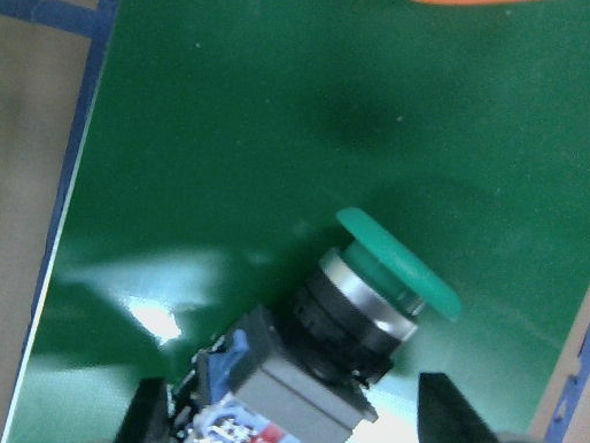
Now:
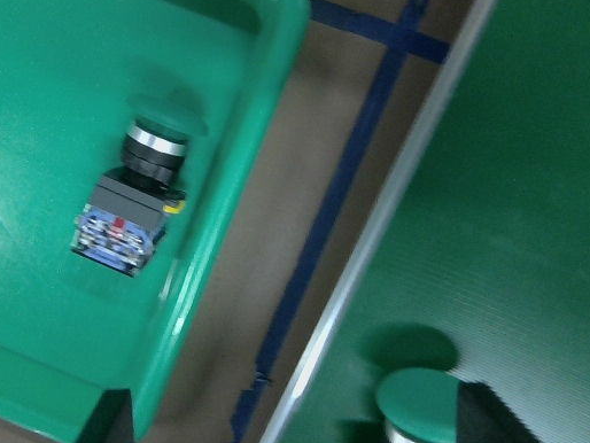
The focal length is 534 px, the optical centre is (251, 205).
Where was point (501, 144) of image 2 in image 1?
[178, 162]
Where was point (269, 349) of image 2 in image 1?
hidden
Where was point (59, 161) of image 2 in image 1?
out of view
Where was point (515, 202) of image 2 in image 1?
[210, 232]
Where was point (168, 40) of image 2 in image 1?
out of view
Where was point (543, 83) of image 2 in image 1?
[217, 80]
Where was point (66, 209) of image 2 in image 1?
out of view
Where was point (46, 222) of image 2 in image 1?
out of view
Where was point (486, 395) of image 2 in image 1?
on the gripper
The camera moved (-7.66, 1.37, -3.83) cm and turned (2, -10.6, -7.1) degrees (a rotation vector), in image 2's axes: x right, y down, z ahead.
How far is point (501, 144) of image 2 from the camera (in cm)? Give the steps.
In image 1: (178, 162)
Lens distortion: small
Corrected for the turn = (178, 162) rotated by (-2, 10.6, 7.1) degrees = (282, 178)
Disparity in x = 282 - 501 = -219 px
Pixels from centre = 282 - 251 = 31 px
Depth = (focal length × move right - pixels from centre × move ahead) / disparity = (534 × (-7.66) - 31 × (-3.83)) / (-219) = (-4090.44 - (-118.73)) / (-219) = -3971.71 / (-219) = 18.1 cm
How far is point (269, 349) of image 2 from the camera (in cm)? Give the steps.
In image 1: hidden, so can't triangulate
Depth ≈ 27.2 cm
